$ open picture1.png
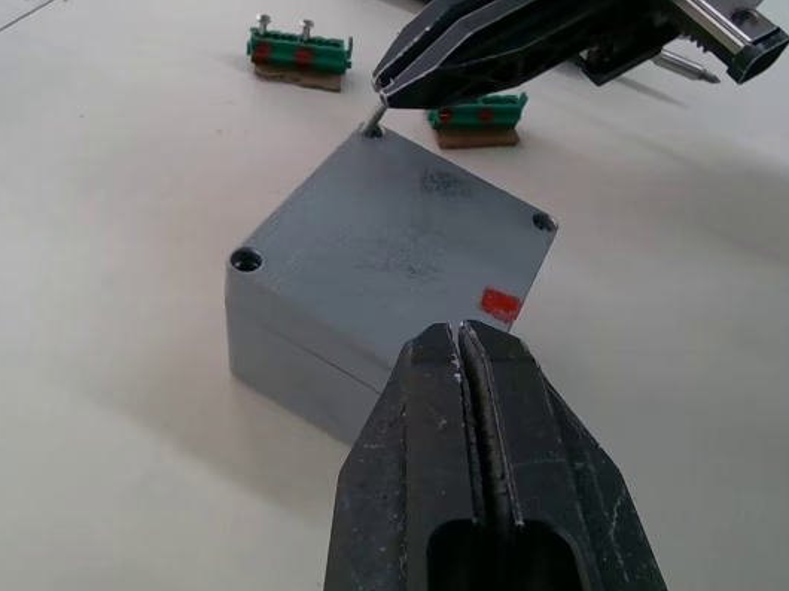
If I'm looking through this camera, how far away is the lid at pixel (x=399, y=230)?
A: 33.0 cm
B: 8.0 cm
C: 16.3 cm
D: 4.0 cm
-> C
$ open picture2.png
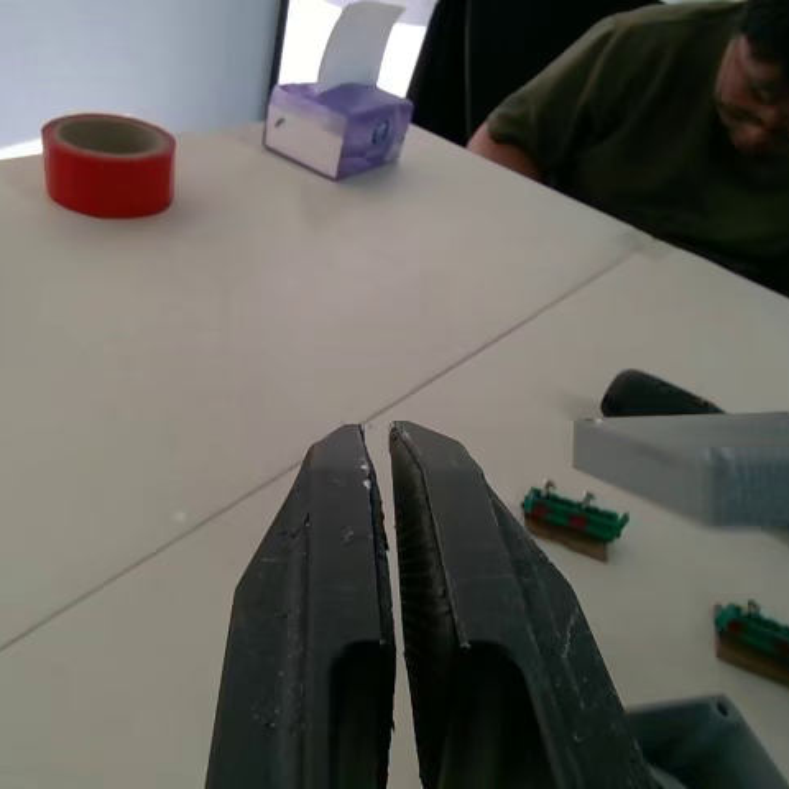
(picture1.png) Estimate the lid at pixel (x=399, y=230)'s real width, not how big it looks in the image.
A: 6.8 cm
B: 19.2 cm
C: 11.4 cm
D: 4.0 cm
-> A
